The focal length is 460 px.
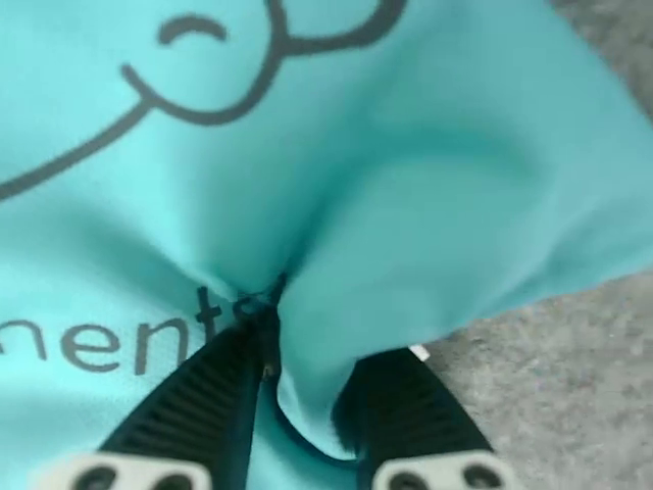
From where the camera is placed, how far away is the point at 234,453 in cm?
8.3

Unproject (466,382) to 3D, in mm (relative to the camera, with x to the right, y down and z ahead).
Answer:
(38, 40, 136)

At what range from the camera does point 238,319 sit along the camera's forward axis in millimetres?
120

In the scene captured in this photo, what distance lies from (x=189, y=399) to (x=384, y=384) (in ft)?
0.133

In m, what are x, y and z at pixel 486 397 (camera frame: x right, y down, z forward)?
(0.046, 0.046, 0.140)

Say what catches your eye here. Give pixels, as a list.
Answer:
- teal shirt (408, 184)

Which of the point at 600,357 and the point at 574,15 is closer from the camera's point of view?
the point at 574,15

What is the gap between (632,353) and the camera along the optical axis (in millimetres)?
133

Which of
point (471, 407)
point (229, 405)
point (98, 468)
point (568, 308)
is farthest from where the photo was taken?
point (471, 407)

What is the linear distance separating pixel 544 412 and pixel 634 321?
1.62 inches

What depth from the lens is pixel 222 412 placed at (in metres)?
0.090

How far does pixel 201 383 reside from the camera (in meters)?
0.097

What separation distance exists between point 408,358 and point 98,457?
0.066 meters

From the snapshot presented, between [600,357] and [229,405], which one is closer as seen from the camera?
[229,405]

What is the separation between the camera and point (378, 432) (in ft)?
0.283

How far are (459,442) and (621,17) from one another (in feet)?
0.271

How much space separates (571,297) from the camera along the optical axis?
118 millimetres

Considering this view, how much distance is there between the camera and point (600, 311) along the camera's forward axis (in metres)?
0.123
